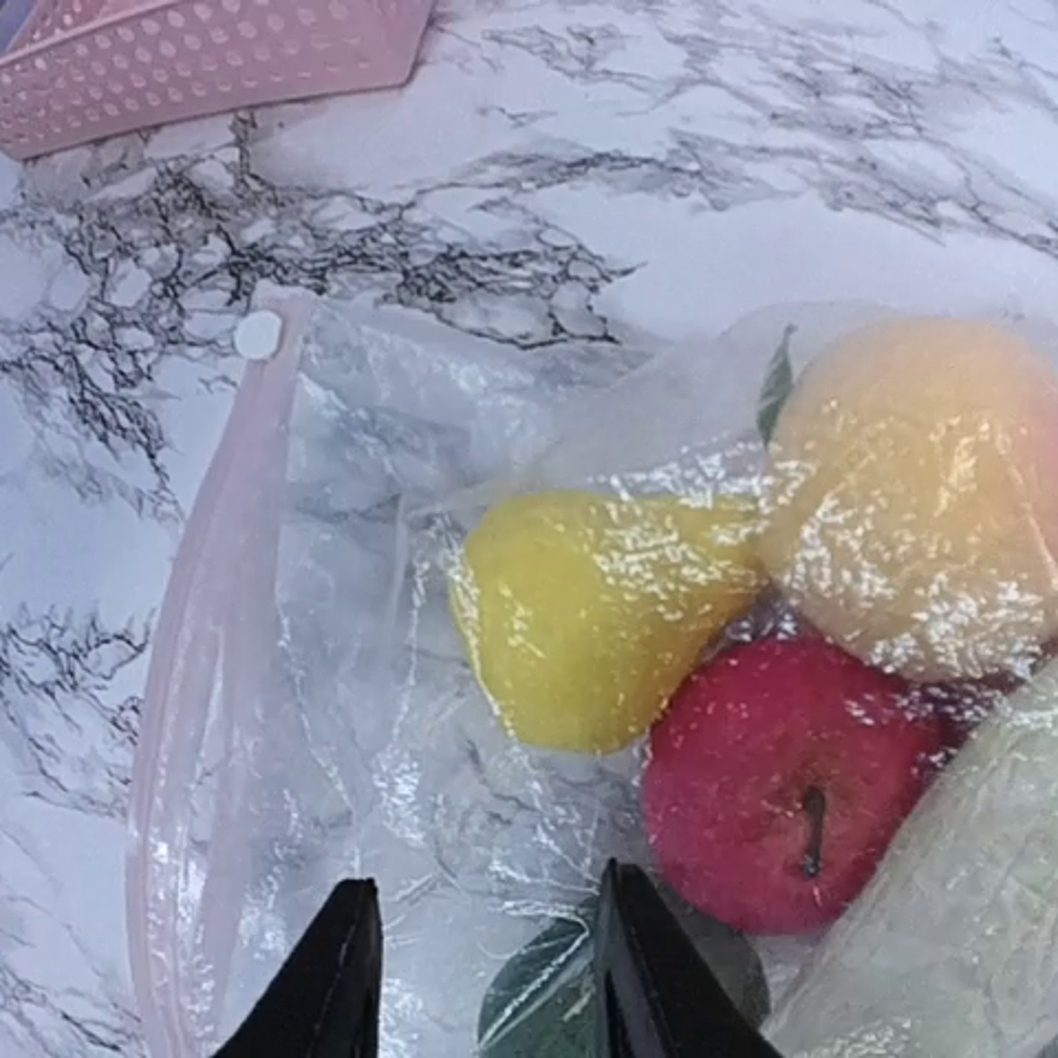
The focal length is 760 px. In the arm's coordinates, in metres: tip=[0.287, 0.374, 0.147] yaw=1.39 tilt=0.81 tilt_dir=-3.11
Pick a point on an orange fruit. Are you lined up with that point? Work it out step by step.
Orange fruit: pixel (951, 497)
Where the gripper would land if it went straight down: (575, 828)
Gap right in the image ≈ 0.079 m
Gap up in the image ≈ 0.058 m
Image right, in the arm's axes = (cos(yaw), sin(yaw)) = (cos(1.39), sin(1.39)) = (0.180, 0.984)
Image up, in the arm's axes = (-sin(yaw), cos(yaw)) = (-0.984, 0.180)
Move = gap right · image right + gap up · image up = 0.079 · (0.180, 0.984) + 0.058 · (-0.984, 0.180) = (-0.043, 0.088) m
New position = tip + move = (0.287, 0.374) + (-0.043, 0.088) = (0.244, 0.462) m
Length of the move = √((-0.043)² + 0.088²) = 0.098 m
Lined up (within 0.02 m)? 0.098 ≥ 0.02, so no
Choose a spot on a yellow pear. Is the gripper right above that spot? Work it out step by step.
Yellow pear: pixel (587, 607)
Where the gripper would land if it went straight down: (575, 828)
Gap right in the image ≈ 0.011 m
Gap up in the image ≈ 0.052 m
Image right, in the arm's axes = (cos(yaw), sin(yaw)) = (cos(1.39), sin(1.39)) = (0.180, 0.984)
Image up, in the arm's axes = (-sin(yaw), cos(yaw)) = (-0.984, 0.180)
Move = gap right · image right + gap up · image up = 0.011 · (0.180, 0.984) + 0.052 · (-0.984, 0.180) = (-0.049, 0.020) m
New position = tip + move = (0.287, 0.374) + (-0.049, 0.020) = (0.238, 0.394) m
Length of the move = √((-0.049)² + 0.020²) = 0.053 m
Lined up (within 0.02 m)? 0.053 ≥ 0.02, so no
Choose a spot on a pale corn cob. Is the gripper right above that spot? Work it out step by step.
Pale corn cob: pixel (1006, 882)
Where the gripper would land if it went straight down: (575, 828)
Gap right in the image ≈ 0.083 m
Gap up in the image ≈ -0.008 m
Image right, in the arm's axes = (cos(yaw), sin(yaw)) = (cos(1.39), sin(1.39)) = (0.180, 0.984)
Image up, in the arm's axes = (-sin(yaw), cos(yaw)) = (-0.984, 0.180)
Move = gap right · image right + gap up · image up = 0.083 · (0.180, 0.984) + (-0.008) · (-0.984, 0.180) = (0.023, 0.080) m
New position = tip + move = (0.287, 0.374) + (0.023, 0.080) = (0.310, 0.454) m
Length of the move = √(0.023² + 0.080²) = 0.083 m
Lined up (within 0.02 m)? 0.083 ≥ 0.02, so no
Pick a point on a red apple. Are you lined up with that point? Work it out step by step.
Red apple: pixel (785, 772)
Where the gripper would land if it went straight down: (575, 828)
Gap right in the image ≈ 0.052 m
Gap up in the image ≈ 0.015 m
Image right, in the arm's axes = (cos(yaw), sin(yaw)) = (cos(1.39), sin(1.39)) = (0.180, 0.984)
Image up, in the arm's axes = (-sin(yaw), cos(yaw)) = (-0.984, 0.180)
Move = gap right · image right + gap up · image up = 0.052 · (0.180, 0.984) + 0.015 · (-0.984, 0.180) = (-0.005, 0.054) m
New position = tip + move = (0.287, 0.374) + (-0.005, 0.054) = (0.282, 0.428) m
Length of the move = √((-0.005)² + 0.054²) = 0.054 m
Lined up (within 0.02 m)? 0.054 ≥ 0.02, so no
